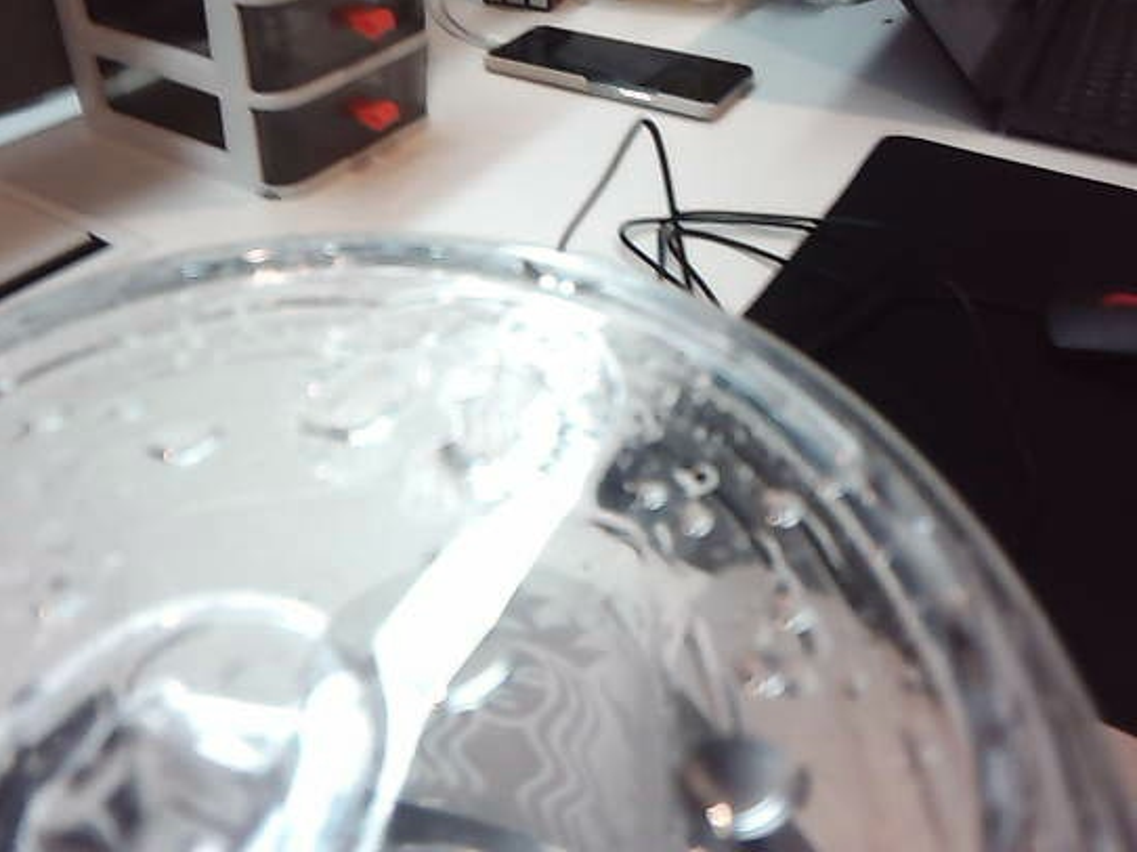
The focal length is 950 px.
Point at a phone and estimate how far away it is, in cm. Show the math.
Pixel: (603, 66)
Edges: (498, 47), (741, 95)
Apparent span = sqrt((741 - 498)^2 + (95 - 47)^2) = 248 px
Physical span: about 16.3 cm
Depth = focal length * physical span / apparent span = 950 * 16.3 / 248 = 62.4 cm
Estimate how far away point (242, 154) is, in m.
0.476
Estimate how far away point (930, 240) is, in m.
0.450
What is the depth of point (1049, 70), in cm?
60.3
